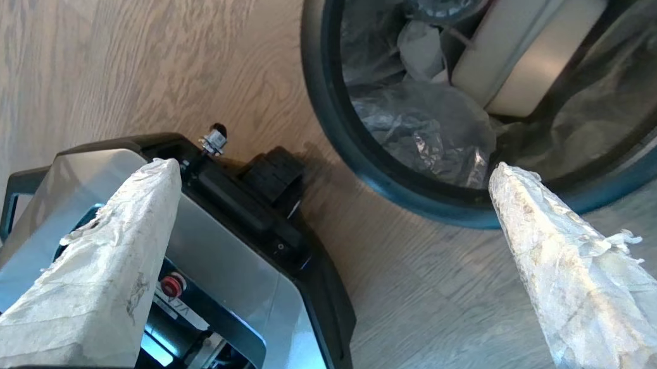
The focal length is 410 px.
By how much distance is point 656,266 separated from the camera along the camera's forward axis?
512 mm

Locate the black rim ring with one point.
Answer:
(333, 134)

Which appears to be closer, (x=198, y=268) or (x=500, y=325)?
(x=198, y=268)

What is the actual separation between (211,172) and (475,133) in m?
0.287

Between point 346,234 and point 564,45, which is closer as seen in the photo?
point 564,45

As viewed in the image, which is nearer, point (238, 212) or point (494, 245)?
point (238, 212)

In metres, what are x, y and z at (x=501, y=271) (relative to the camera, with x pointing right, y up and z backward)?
(0.241, -0.122, -0.577)

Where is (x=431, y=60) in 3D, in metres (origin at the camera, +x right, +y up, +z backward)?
(0.096, 0.114, -0.389)

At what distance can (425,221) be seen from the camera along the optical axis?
59.1 cm

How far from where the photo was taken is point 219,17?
598 mm

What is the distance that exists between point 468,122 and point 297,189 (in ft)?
1.072

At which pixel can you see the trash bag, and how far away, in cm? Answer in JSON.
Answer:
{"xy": [421, 130], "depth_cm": 26.2}

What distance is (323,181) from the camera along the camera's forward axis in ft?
2.046

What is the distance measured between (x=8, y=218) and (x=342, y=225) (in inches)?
19.82

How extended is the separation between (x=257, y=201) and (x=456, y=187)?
0.886ft

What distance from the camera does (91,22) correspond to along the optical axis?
26.53 inches

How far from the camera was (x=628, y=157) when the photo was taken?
0.206 metres

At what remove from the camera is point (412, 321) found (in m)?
0.646

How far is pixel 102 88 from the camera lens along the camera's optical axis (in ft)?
2.334
